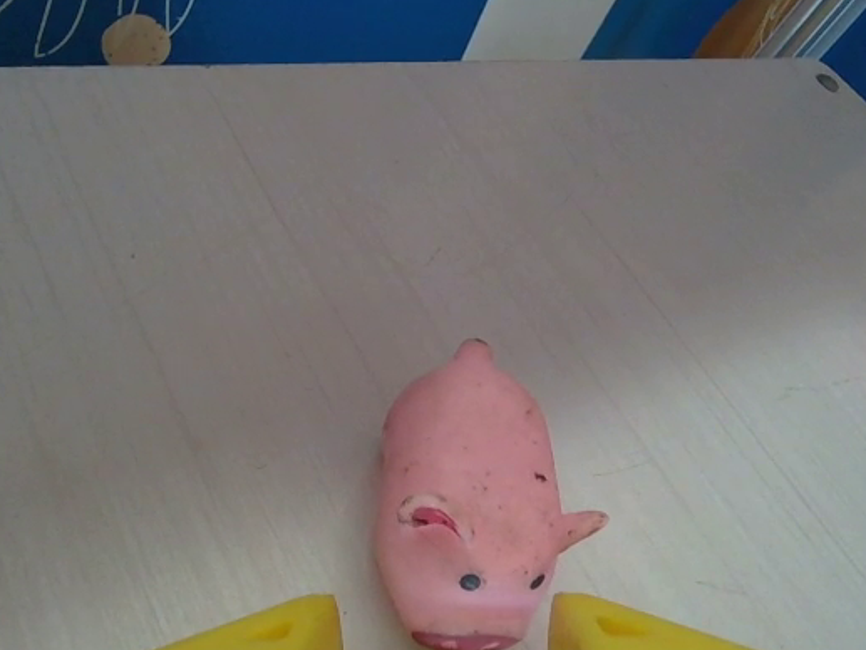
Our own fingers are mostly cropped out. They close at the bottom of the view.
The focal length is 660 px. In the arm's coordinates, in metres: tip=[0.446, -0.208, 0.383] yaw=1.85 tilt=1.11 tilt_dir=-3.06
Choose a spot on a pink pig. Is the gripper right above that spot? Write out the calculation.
Pink pig: pixel (473, 533)
Where the gripper would land: (429, 640)
Offset right in the image: about 0.001 m
Offset up in the image: about 0.012 m
Image right, in the arm's axes = (cos(yaw), sin(yaw)) = (cos(1.85), sin(1.85)) = (-0.276, 0.961)
Image up, in the arm's axes = (-sin(yaw), cos(yaw)) = (-0.961, -0.276)
Move = offset right * image right + offset up * image up = 0.001 * (-0.276, 0.961) + 0.012 * (-0.961, -0.276) = (-0.012, -0.002) m
New position = tip + move = (0.446, -0.208) + (-0.012, -0.002) = (0.434, -0.210) m
Distance to move = sqrt((-0.012)^2 + (-0.002)^2) = 0.012 m
Lined up (within 0.02 m)? 0.012 < 0.02, so yes
